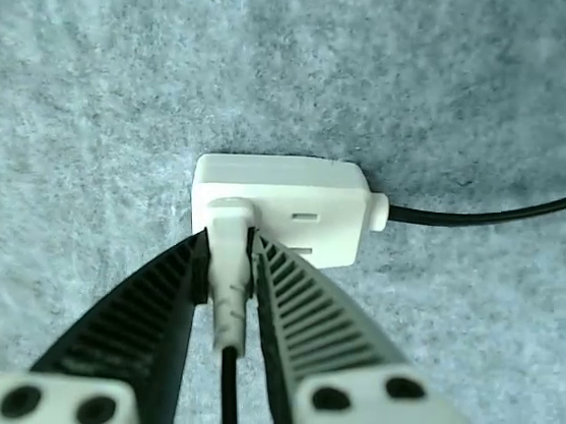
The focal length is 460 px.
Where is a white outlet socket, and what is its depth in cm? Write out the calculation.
Pixel: (317, 195)
Edges: (191, 191), (385, 224)
Size in the image = √((385 − 191)² + (224 − 191)²) = 197 px
Actual size ≈ 5.9 cm
Distance = focal length × actual size ÷ size in the image = 460 × 5.9 ÷ 197 = 13.8 cm
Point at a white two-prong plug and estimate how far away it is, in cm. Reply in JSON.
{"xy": [232, 282], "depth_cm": 11.7}
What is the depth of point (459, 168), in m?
0.141
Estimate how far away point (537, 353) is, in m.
0.175
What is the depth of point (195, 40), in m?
0.125
